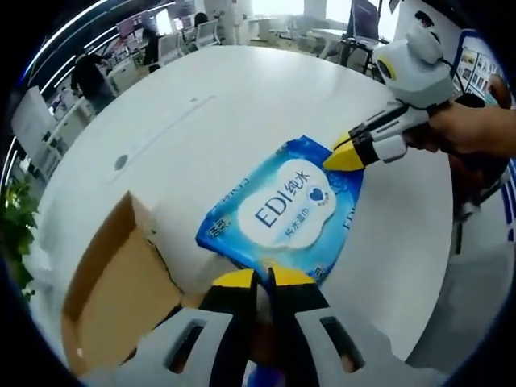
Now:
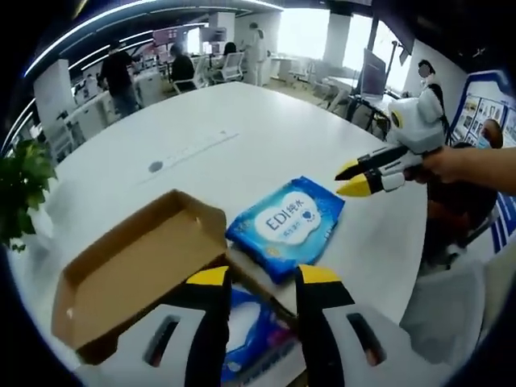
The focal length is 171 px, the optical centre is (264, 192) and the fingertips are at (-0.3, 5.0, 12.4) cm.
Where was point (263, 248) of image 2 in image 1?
[254, 261]
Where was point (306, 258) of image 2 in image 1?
[324, 265]
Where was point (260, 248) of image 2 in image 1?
[251, 261]
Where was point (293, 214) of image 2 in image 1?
[295, 197]
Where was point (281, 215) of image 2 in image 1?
[278, 200]
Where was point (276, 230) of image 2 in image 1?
[273, 226]
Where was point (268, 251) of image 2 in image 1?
[263, 265]
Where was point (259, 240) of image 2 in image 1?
[247, 248]
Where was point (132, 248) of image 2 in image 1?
[109, 270]
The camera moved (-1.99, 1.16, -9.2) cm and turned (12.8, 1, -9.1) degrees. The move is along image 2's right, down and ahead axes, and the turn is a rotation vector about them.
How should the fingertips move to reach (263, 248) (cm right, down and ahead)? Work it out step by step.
In image 1: (254, 261)
Lens distortion: small
Corrected for the turn = (254, 261) rotated by (-12.8, -1, 9.1) degrees = (234, 308)
Shift in y = 308 − 248 = 60 px
Pixels from centre = 308 − 192 = 116 px
Depth = (focal length × move down − pixels from centre × move ahead) ÷ shift = (171 × 1.16 − 116 × (-9.2)) ÷ 60 = (198.36 − (-1067.2)) ÷ 60 = 1265.56 ÷ 60 = 21.1 cm
Right of the camera ≈ -0.1 cm
Down from the camera ≈ 7.3 cm
From the fingertips = (right, down, depth) − fingertips = (-0.1, 7.3, 21.1) − (-0.3, 5.0, 12.4) = (0.2, 2.3, 8.7) cm
Between the fingers? no
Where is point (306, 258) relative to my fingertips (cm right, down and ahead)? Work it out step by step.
In image 1: (324, 265)
Lens distortion: large, but it has little effect on this depth
Corrected for the turn = (324, 265) rotated by (-12.8, -1, 9.1) degrees = (312, 325)
Shift in y = 325 − 258 = 67 px
Pixels from centre = 325 − 192 = 133 px
Depth = (focal length × move down − pixels from centre × move ahead) ÷ shift = (171 × 1.16 − 133 × (-9.2)) ÷ 67 = (198.36 − (-1223.6)) ÷ 67 = 1421.96 ÷ 67 = 21.2 cm
Right of the camera ≈ 5.7 cm
Down from the camera ≈ 8.9 cm
From the fingertips = (right, down, depth) − fingertips = (5.7, 8.9, 21.2) − (-0.3, 5.0, 12.4) = (6.0, 3.9, 8.8) cm
Between the fingers? no
